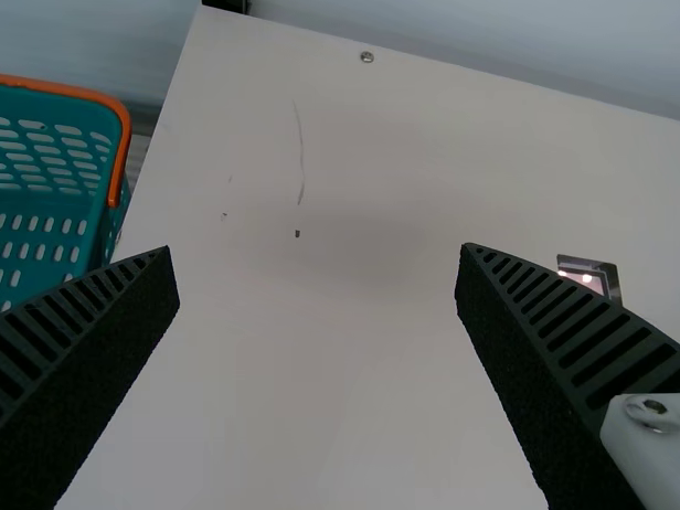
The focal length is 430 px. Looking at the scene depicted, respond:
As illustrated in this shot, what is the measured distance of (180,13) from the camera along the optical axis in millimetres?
469

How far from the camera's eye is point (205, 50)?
1.268ft

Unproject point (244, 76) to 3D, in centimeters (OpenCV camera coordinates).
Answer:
(-8.5, -16.0, 38.3)

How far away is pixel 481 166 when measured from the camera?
0.40m

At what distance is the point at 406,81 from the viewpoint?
0.42 meters

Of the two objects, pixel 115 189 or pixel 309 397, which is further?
pixel 115 189

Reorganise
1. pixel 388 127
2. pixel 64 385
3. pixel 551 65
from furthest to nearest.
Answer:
pixel 551 65 → pixel 388 127 → pixel 64 385

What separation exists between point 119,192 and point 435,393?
297 mm

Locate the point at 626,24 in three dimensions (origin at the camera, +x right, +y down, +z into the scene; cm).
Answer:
(29.7, -23.9, 43.7)

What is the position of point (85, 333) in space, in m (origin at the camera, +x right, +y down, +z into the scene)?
(-0.050, 0.015, 0.084)

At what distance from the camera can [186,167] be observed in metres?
0.34

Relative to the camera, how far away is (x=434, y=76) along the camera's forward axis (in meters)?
0.43

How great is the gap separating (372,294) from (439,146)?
0.532 ft

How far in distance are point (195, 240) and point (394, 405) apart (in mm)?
189

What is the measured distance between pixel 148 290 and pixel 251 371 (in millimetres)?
200

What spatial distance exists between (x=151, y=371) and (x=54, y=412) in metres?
0.23

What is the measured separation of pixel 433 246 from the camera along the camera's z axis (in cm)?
36.1

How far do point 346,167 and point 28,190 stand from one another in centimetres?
40.6

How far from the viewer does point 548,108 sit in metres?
0.45

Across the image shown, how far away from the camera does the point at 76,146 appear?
449 mm

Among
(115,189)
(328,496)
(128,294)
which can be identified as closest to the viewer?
(128,294)

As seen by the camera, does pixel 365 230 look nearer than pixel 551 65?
Yes

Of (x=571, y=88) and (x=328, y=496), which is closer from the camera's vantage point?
(x=328, y=496)
